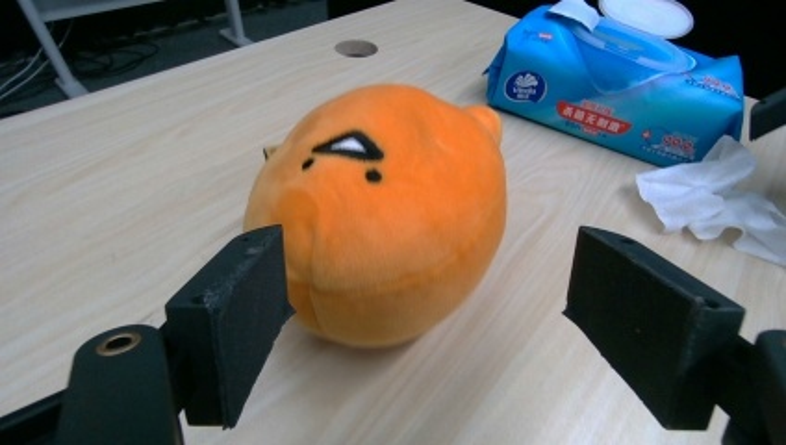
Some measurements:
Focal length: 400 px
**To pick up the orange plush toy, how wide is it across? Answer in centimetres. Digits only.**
10.8

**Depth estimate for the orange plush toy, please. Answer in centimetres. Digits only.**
14.8

